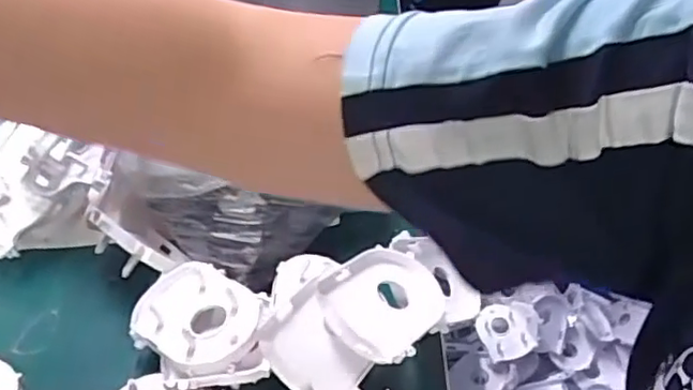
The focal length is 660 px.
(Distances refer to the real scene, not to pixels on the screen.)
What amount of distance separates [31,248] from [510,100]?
42.2 centimetres

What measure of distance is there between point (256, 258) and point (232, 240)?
0.022m

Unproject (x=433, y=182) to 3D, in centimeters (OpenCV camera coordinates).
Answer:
(3.2, -0.5, 24.6)

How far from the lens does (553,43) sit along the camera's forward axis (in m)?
0.218

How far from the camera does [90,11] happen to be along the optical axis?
0.902 ft

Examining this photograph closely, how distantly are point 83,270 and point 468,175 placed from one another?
359 millimetres

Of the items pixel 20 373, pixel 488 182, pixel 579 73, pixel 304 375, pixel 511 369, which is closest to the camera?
pixel 579 73

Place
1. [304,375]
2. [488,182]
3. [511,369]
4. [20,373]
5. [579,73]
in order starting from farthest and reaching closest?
[511,369] > [20,373] > [304,375] > [488,182] > [579,73]

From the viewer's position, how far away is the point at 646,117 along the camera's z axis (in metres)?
0.208

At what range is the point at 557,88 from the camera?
218 millimetres

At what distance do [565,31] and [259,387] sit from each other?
11.14 inches

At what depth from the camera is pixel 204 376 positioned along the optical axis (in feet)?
1.321

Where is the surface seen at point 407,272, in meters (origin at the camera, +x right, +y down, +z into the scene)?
(0.041, 0.052, 0.440)

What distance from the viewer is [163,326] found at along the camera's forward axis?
42.7cm

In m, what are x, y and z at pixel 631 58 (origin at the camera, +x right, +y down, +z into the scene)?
(0.091, -0.044, 0.210)

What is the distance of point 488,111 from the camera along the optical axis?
22.8 cm

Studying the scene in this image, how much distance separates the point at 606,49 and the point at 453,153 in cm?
6.2

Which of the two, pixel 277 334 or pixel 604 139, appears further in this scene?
pixel 277 334

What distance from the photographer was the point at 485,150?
0.236m

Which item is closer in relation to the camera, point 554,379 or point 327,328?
point 327,328

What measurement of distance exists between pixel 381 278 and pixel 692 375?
0.812ft

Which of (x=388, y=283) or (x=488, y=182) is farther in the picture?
(x=388, y=283)

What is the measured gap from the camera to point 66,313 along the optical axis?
46.8 centimetres
